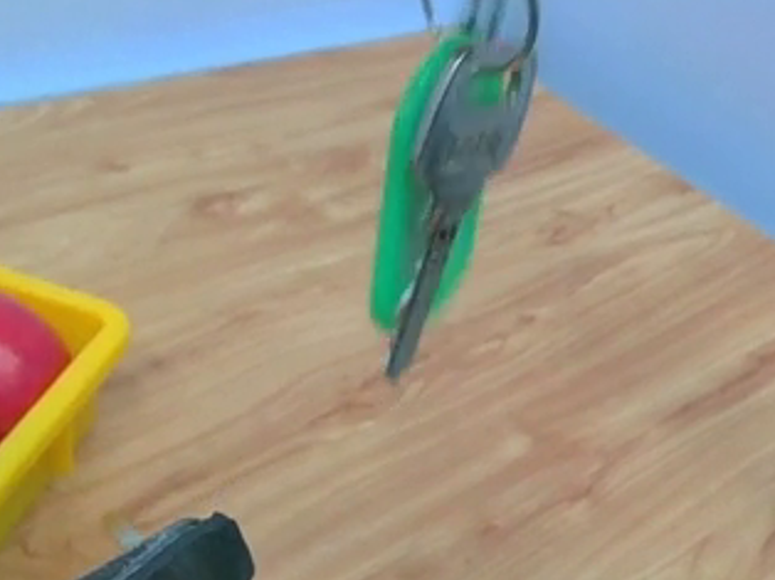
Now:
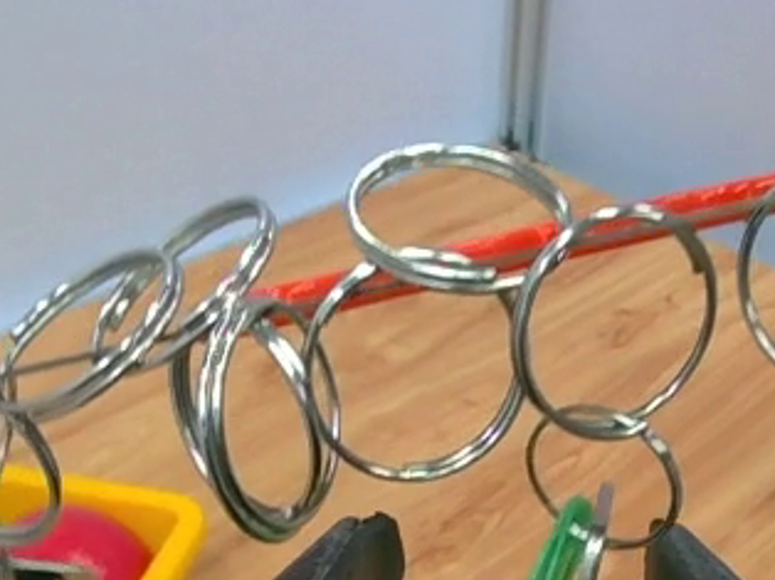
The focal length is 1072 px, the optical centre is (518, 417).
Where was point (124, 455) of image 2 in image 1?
[47, 260]
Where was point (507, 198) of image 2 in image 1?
hidden
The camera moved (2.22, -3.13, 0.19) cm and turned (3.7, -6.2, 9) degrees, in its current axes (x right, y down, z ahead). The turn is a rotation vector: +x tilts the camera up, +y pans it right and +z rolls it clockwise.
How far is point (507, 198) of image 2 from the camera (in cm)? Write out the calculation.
Same point in image 1: hidden, so can't triangulate
Depth by eye ~ 90.5 cm
